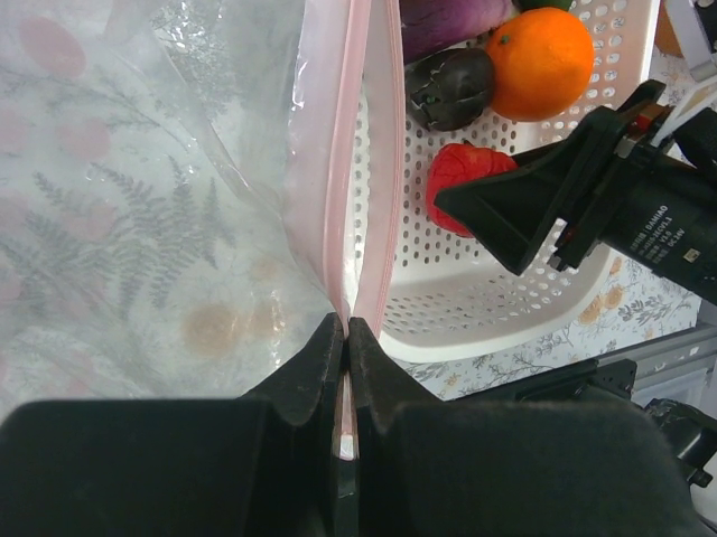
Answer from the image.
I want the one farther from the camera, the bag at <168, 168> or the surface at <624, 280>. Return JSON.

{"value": "surface at <624, 280>"}

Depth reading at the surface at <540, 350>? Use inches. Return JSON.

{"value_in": 19}

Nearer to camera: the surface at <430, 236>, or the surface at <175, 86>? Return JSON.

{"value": "surface at <175, 86>"}

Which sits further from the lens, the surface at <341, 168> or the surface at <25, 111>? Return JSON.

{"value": "surface at <25, 111>"}

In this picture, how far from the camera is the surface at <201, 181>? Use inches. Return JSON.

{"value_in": 11}

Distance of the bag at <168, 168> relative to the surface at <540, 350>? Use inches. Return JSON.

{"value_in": 16}

